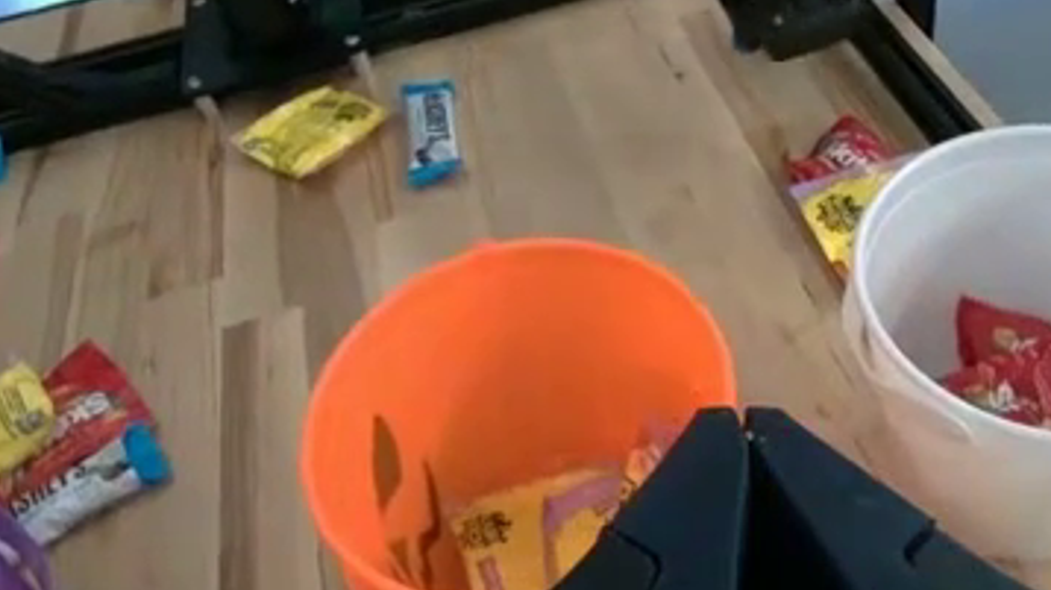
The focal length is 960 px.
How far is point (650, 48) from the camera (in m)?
0.637
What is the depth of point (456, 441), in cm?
39.8
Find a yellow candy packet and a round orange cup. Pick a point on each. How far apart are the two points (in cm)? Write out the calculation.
Yellow candy packet: pixel (306, 133), depth ≈ 60.0 cm
Round orange cup: pixel (541, 347), depth ≈ 38.9 cm
Offset across the image ≈ 21.3 cm
Depth offset = 60.0 - 38.9 = 21.1 cm
Total distance = √(offset across the image² + depth offset²) = √(21.3² + 21.1²) = 30.0 cm
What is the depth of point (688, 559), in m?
0.069
